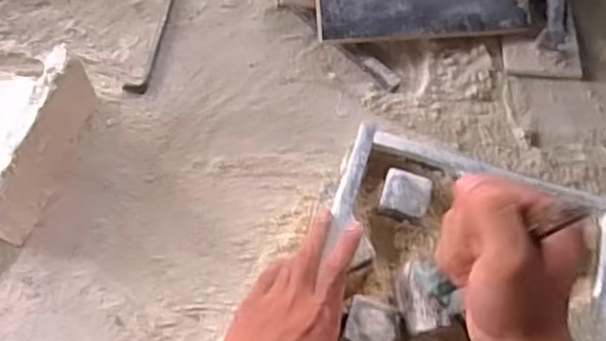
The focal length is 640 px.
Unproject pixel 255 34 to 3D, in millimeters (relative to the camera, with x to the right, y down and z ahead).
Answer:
(-61, -168, 787)

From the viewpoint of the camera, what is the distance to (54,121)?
0.65m

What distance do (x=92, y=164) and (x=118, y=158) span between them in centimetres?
3.0

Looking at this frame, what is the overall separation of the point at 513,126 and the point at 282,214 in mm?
282

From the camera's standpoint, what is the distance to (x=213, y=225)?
0.68 m

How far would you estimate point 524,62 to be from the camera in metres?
0.79

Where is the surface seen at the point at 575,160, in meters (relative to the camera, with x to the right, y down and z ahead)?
(0.290, -0.012, 0.750)

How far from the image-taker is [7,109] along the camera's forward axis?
62.7cm

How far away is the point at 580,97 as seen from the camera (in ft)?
2.59

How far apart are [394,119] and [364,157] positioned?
0.18 m

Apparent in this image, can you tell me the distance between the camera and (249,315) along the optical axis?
1.638 feet

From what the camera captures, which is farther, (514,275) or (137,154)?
(137,154)

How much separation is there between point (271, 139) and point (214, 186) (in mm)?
86

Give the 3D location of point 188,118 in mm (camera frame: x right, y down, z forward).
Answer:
(-134, -61, 729)

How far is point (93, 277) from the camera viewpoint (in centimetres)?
63.8

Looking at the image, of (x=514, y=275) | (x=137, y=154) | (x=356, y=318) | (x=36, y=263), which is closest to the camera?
(x=514, y=275)

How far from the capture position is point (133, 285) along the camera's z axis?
639 millimetres

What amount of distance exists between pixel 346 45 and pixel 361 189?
0.840ft

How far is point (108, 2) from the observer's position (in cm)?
79.6

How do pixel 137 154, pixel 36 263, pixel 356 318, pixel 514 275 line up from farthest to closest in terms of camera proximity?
pixel 137 154
pixel 36 263
pixel 356 318
pixel 514 275

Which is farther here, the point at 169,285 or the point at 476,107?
the point at 476,107

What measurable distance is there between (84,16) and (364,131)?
41.7 cm
